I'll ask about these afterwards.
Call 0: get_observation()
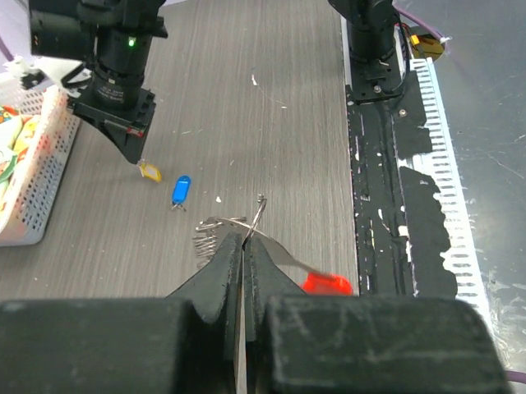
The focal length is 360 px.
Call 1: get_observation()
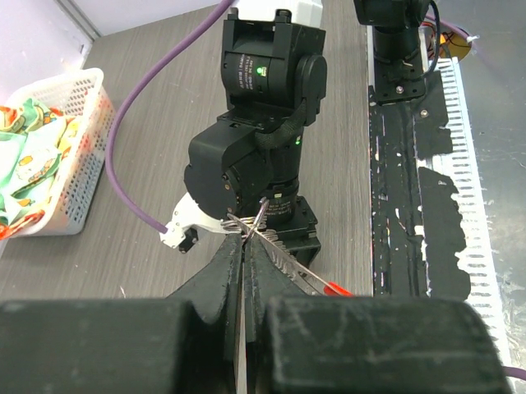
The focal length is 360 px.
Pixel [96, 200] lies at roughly 66 centimeters from the camera.
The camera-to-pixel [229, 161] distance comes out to 27 centimeters.
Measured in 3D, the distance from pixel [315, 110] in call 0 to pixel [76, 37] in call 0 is 34 centimeters.
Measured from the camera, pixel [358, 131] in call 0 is 52 centimeters away.
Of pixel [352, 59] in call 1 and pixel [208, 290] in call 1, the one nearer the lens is pixel [208, 290] in call 1.
